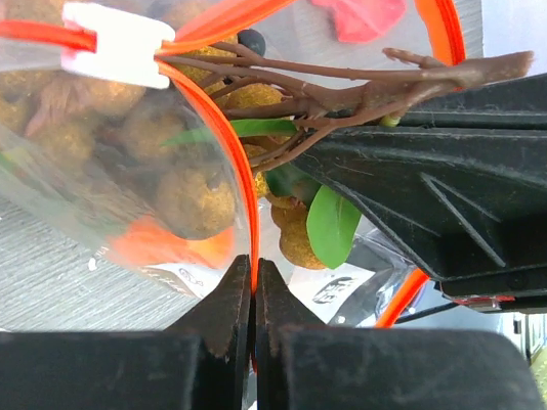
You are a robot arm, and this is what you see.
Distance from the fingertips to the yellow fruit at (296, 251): 17 mm.
